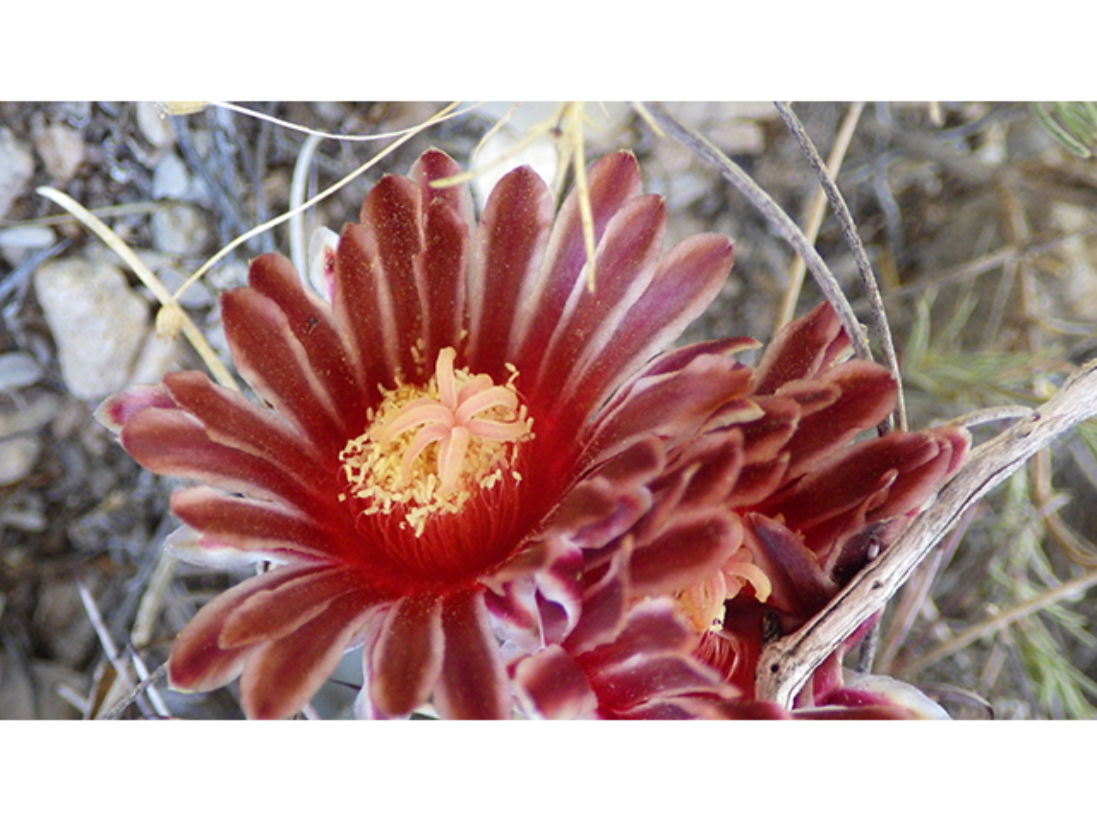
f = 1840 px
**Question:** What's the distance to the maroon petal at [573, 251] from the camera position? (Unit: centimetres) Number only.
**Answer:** 9.2

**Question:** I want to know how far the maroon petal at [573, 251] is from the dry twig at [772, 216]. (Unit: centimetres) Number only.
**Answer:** 1.1

